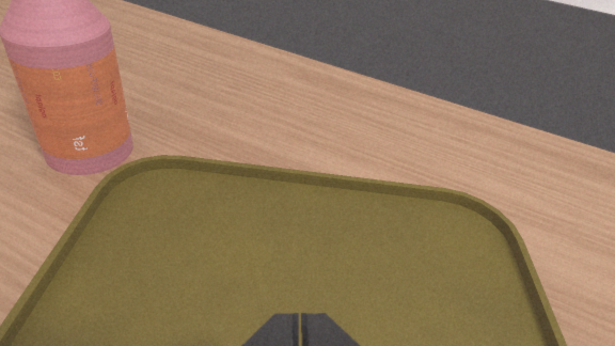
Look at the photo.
<question>ok so the tray at x=266, y=251 and the surface at x=333, y=115, which one is further away from the camera in this shot</question>
<answer>The surface at x=333, y=115.</answer>
<question>camera to the surface at x=169, y=136 distance pls
In centimetres, please.</question>
<answer>~37 cm.</answer>
<question>What's the depth of the bottle at x=67, y=78 in this frame, in centimetres?</question>
<answer>~27 cm.</answer>
